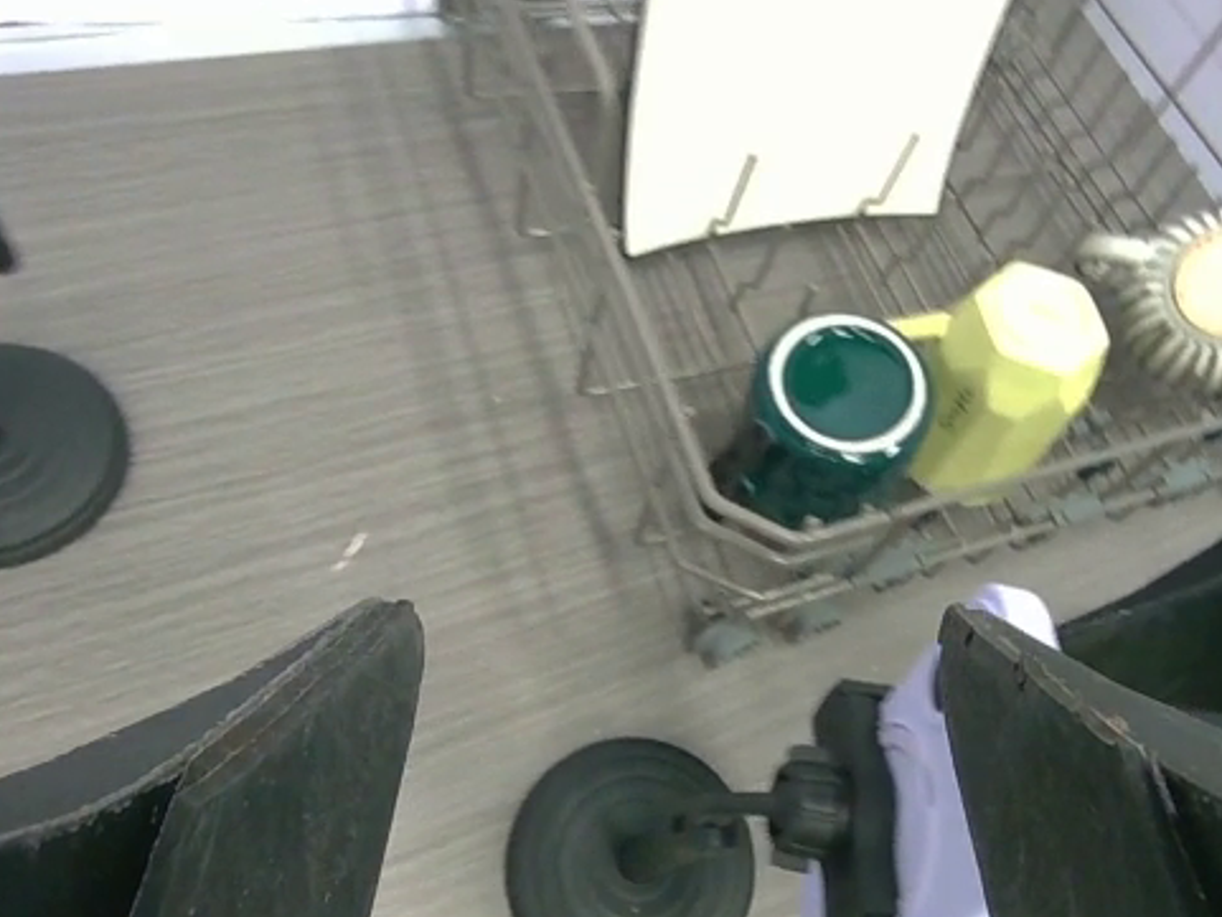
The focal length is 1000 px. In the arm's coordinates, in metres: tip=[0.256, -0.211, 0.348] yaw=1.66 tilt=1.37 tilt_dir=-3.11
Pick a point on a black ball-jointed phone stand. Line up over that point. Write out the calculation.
Black ball-jointed phone stand: pixel (6, 440)
Going straight down, the gripper lands at: (499, 889)
Offset right in the image ~ -0.235 m
Offset up in the image ~ 0.180 m
Image right, in the arm's axes = (cos(yaw), sin(yaw)) = (cos(1.66), sin(1.66)) = (-0.089, 0.996)
Image up, in the arm's axes = (-sin(yaw), cos(yaw)) = (-0.996, -0.089)
Move = offset right * image right + offset up * image up = -0.235 * (-0.089, 0.996) + 0.180 * (-0.996, -0.089) = (-0.158, -0.250) m
Target = tip + move = (0.256, -0.211) + (-0.158, -0.250) = (0.098, -0.461) m
Distance to move = sqrt((-0.158)**2 + (-0.250)**2) = 0.296 m
Already lined up (within 0.02 m)? 0.296 >= 0.02, so no
